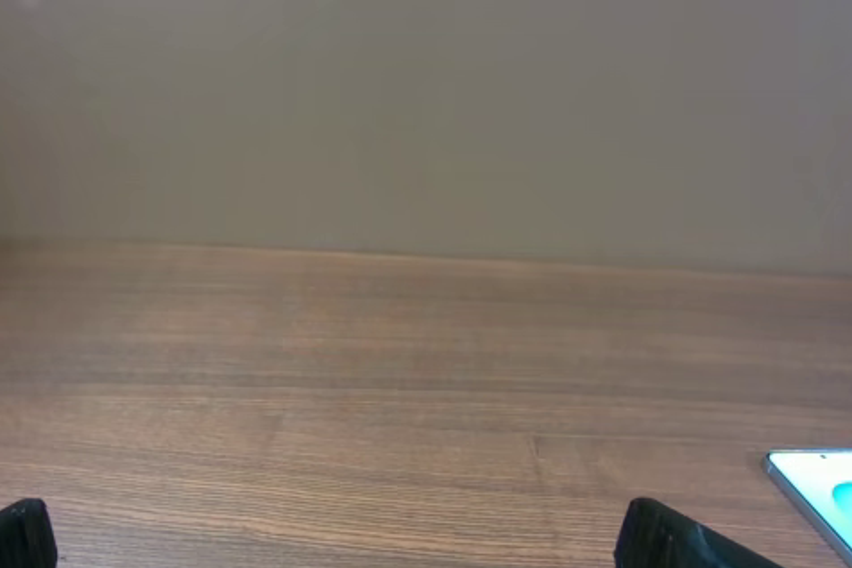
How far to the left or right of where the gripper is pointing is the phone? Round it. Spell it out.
Right eleven inches.
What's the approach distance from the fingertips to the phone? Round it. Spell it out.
Seven inches.
